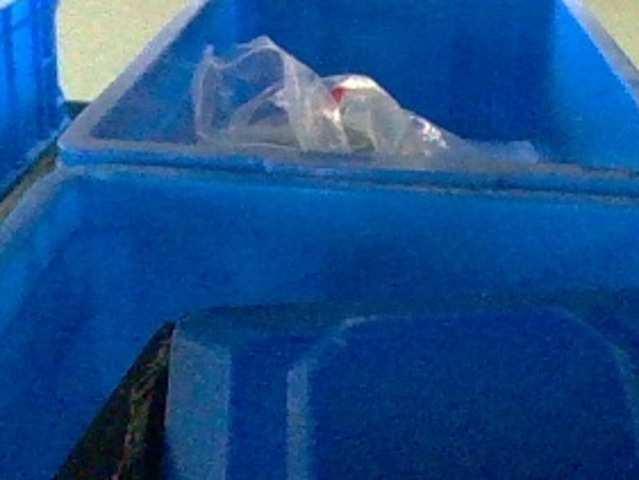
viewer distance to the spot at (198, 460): 7.0 cm
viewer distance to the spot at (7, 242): 40.0 cm
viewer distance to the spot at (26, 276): 40.7 cm
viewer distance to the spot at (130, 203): 46.8 cm
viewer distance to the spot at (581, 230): 45.1 cm
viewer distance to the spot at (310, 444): 7.3 cm
